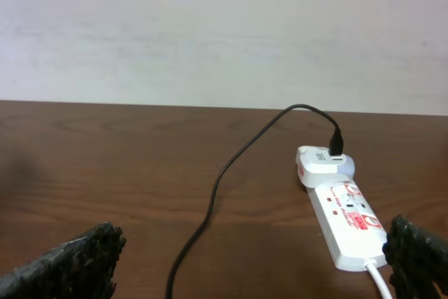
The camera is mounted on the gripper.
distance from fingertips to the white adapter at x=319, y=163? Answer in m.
Approx. 0.263 m
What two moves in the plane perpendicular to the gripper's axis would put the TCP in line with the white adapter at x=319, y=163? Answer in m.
0.091 m to the right, 0.087 m down
